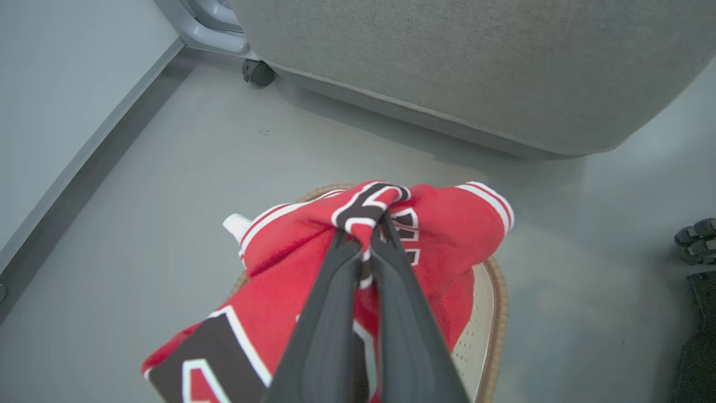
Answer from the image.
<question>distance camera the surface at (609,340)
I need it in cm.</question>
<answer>35.2 cm</answer>
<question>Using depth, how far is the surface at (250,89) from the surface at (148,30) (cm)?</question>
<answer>20.8 cm</answer>
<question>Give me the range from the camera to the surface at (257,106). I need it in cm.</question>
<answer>55.8 cm</answer>
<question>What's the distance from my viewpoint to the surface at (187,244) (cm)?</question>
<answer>45.4 cm</answer>
